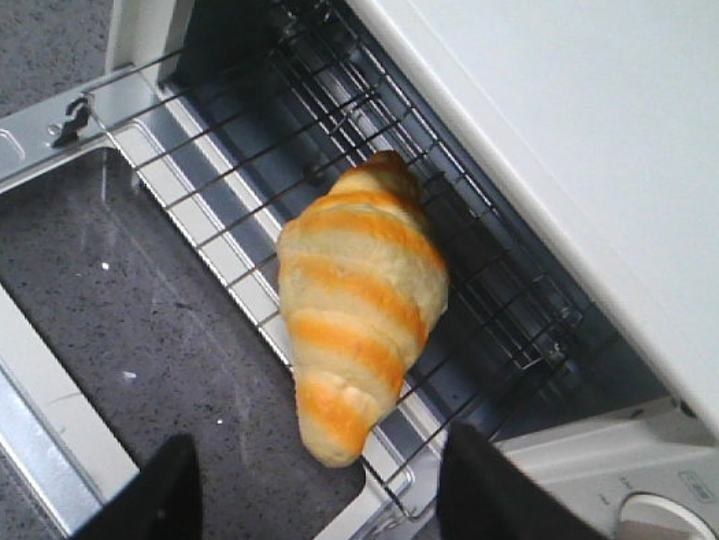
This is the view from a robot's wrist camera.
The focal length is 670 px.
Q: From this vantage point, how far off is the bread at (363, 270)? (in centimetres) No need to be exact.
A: I'd estimate 28 cm.
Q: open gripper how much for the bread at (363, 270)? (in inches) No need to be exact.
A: My estimate is 3 in.
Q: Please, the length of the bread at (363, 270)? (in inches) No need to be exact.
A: It's about 4 in long.
